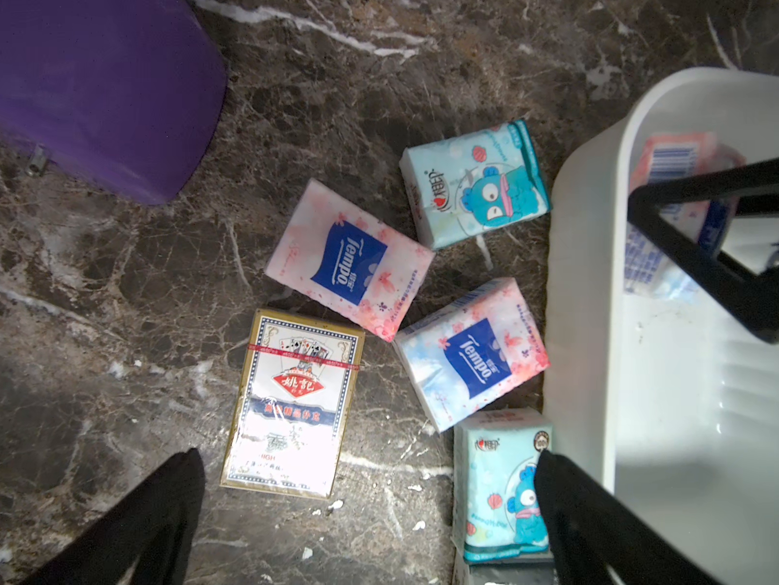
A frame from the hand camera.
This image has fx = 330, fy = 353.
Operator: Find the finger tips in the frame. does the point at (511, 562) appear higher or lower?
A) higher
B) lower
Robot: B
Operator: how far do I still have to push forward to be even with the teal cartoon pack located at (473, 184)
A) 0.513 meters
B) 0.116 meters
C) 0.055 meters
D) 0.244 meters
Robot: B
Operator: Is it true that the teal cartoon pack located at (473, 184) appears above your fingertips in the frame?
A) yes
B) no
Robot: A
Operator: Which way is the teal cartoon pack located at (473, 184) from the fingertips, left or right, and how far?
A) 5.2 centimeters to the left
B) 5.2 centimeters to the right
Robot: B
